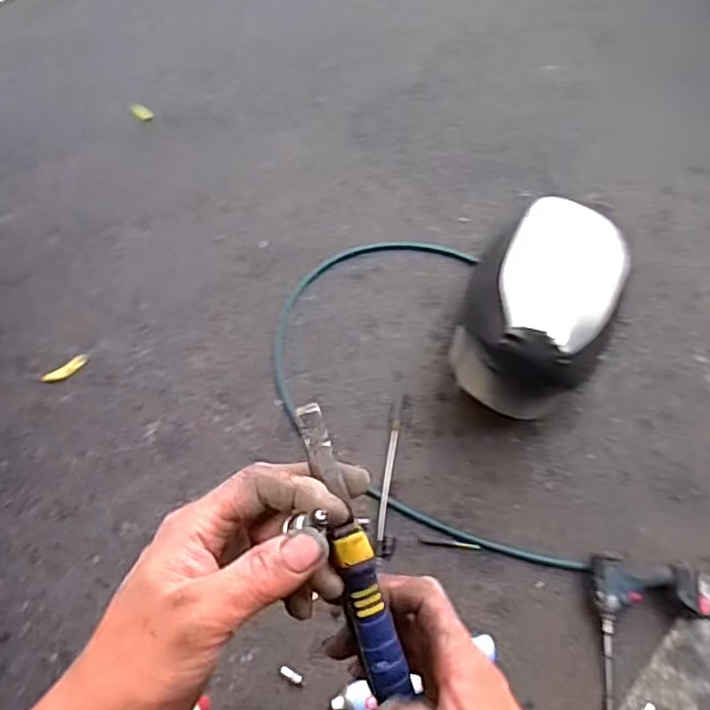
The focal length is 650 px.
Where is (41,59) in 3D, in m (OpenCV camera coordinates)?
(-0.815, -0.765, 1.709)

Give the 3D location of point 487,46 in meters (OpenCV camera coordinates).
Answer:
(0.392, -0.915, 1.964)

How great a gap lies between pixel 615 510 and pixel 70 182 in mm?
1491

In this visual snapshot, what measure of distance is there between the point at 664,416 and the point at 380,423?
2.252ft

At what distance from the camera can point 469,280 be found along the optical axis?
1525mm

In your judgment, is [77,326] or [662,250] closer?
[77,326]

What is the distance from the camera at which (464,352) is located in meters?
1.38

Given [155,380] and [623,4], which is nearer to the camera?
[155,380]

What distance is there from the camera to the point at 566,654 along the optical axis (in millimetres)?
1274

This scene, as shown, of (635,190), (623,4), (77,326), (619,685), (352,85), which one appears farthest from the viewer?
(623,4)

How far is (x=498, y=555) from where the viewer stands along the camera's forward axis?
134.4cm

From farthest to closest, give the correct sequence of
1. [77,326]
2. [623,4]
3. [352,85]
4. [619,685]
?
[623,4] → [352,85] → [77,326] → [619,685]

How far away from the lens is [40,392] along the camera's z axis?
1.39 meters

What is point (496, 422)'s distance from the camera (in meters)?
1.46

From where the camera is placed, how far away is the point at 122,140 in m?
1.66

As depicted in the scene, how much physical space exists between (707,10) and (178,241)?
1.74 m

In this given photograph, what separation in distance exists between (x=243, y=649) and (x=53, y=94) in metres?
1.42

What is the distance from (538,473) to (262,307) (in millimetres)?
729

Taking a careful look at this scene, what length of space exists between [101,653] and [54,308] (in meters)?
1.35

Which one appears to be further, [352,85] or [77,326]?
[352,85]

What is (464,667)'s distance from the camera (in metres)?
0.32

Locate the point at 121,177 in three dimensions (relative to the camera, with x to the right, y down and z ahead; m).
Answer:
(-0.575, -0.436, 1.613)

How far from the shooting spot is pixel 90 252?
1.52m
